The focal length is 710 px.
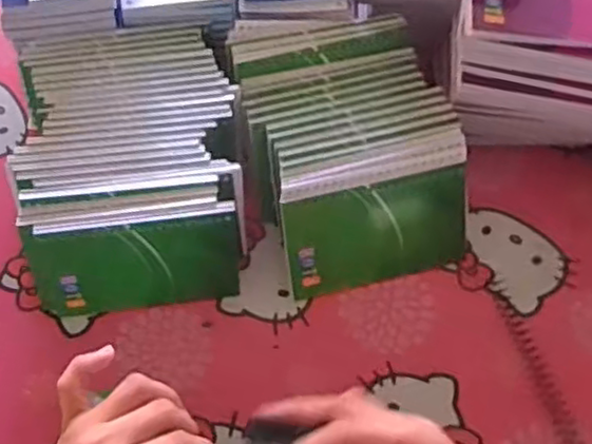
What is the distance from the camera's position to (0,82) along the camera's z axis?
0.57m

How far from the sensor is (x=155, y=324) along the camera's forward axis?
0.50 meters

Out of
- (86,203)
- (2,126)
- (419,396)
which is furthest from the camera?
(2,126)

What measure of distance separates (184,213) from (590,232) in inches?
11.98

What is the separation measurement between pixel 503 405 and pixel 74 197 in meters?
0.32

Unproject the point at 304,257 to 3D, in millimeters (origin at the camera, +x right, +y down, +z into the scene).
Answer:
(5, 25, 501)

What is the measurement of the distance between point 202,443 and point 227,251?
13.5 cm

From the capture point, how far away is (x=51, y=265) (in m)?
0.47

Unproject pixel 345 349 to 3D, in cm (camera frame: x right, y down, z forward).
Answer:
(3.3, 8.8, 50.3)

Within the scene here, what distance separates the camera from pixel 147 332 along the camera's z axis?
0.50 m

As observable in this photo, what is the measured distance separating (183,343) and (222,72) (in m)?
0.20

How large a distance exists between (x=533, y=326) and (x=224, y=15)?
311 mm

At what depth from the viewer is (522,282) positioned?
1.754ft

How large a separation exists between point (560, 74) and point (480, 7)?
0.241ft

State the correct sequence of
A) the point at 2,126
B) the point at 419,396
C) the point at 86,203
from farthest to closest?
the point at 2,126 → the point at 419,396 → the point at 86,203

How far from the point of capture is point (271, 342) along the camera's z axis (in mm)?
500

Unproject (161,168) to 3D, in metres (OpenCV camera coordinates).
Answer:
(-0.091, -0.037, 0.470)

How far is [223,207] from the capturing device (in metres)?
0.46

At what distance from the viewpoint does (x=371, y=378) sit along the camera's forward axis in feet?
1.63

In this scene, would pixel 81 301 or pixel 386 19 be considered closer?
pixel 81 301

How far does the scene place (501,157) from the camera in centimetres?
57.7

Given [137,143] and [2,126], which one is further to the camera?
[2,126]

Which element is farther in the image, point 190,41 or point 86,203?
point 190,41
